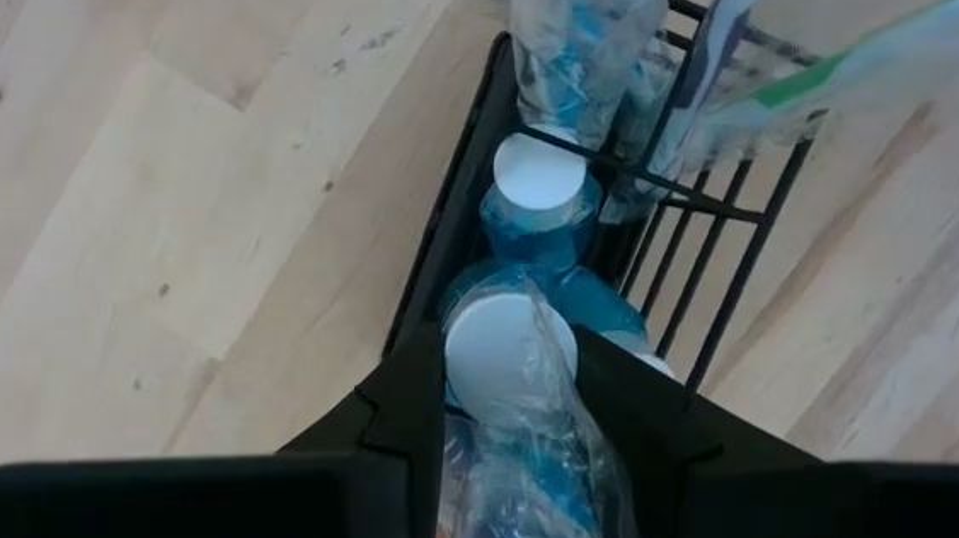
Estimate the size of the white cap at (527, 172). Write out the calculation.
Physical size ≈ 1.9 cm
Opposite edges: (495, 160), (576, 191)
Apparent size = sqrt((576 - 495)^2 + (191 - 160)^2) = 87 px
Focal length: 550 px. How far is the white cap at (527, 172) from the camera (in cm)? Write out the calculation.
Depth = focal length * physical size / apparent size = 550 * 1.9 / 87 = 12.0 cm
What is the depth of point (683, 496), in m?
0.059
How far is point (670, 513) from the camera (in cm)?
6.1
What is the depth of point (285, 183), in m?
0.224
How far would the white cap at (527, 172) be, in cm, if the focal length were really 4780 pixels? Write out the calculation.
Depth = focal length * physical size / apparent size = 4780 * 1.9 / 87 = 104.4 cm
